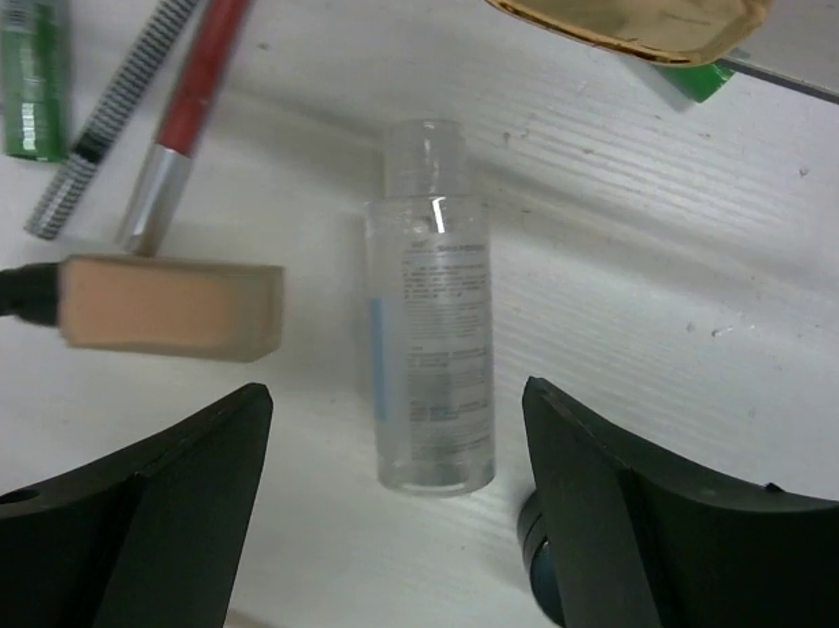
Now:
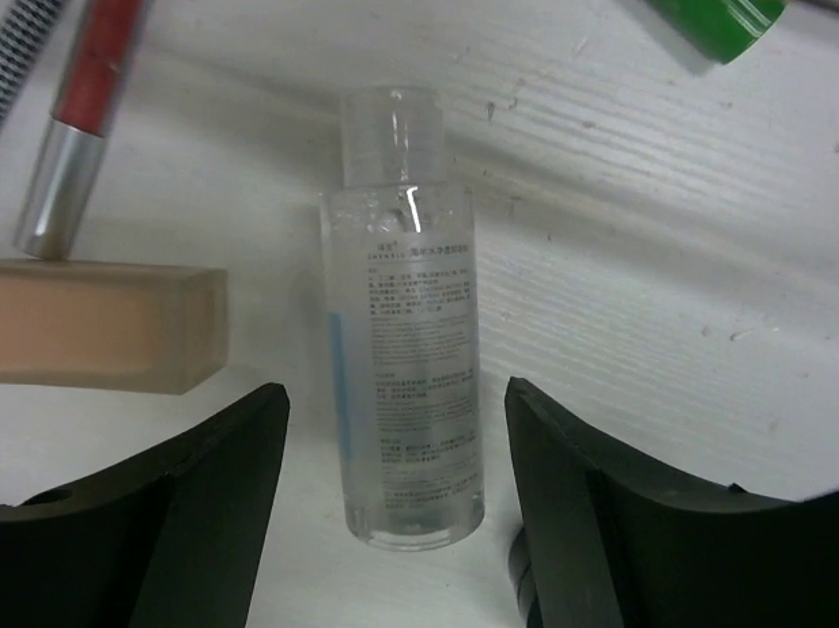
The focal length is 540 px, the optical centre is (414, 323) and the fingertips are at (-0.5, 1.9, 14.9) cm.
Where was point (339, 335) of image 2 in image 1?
[378, 315]
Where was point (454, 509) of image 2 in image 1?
[469, 464]
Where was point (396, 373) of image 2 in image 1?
[424, 347]
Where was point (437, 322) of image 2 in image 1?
[457, 306]
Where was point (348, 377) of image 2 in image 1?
[385, 349]
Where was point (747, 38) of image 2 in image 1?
[718, 82]
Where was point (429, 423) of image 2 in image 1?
[449, 389]
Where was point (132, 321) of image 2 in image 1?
[211, 302]
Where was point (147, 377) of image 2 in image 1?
[221, 349]
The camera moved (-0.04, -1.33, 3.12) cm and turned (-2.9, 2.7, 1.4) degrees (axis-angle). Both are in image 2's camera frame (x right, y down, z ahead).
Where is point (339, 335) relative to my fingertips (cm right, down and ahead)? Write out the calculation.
Match in image 1: (378, 315)
Lens distortion: small
Without the rotation = (378, 315) rotated by (2.9, -2.7, -1.4) degrees = (352, 289)
Shift in y = 289 - 335 = -46 px
Pixels from centre = 289 - 323 = -34 px
Depth = (focal length × move down - pixels from centre × move ahead) / shift = (540 × (-1.33) - (-34) × 3.12) / (-46) = (-718.2 - (-106.08)) / (-46) = -612.12 / (-46) = 13.3 cm
Right of the camera = (x - centre x) × depth / focal length = (339 - 414) × 13.3 / 540 = -1.8 cm
Down from the camera = (y - centre y) × depth / focal length = (335 - 323) × 13.3 / 540 = 0.3 cm
Offset = (right, down, depth) - fingertips = (-1.8, 0.3, 13.3) - (-0.5, 1.9, 14.9) = (-1.3, -1.6, -1.6) cm
Between the fingers? no
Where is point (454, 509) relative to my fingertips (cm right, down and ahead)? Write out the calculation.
Match in image 1: (469, 464)
Lens distortion: small
Without the rotation = (469, 464) rotated by (2.9, -2.7, -1.4) degrees = (446, 434)
Shift in y = 434 - 509 = -75 px
Pixels from centre = 434 - 323 = 111 px
Depth = (focal length × move down - pixels from centre × move ahead) / shift = (540 × (-1.33) - 111 × 3.12) / (-75) = (-718.2 - 346.32) / (-75) = -1064.52 / (-75) = 14.2 cm
Right of the camera = (x - centre x) × depth / focal length = (454 - 414) × 14.2 / 540 = 1.1 cm
Down from the camera = (y - centre y) × depth / focal length = (509 - 323) × 14.2 / 540 = 4.9 cm
Offset = (right, down, depth) - fingertips = (1.1, 4.9, 14.2) - (-0.5, 1.9, 14.9) = (1.6, 3.0, -0.7) cm
Between the fingers? maybe
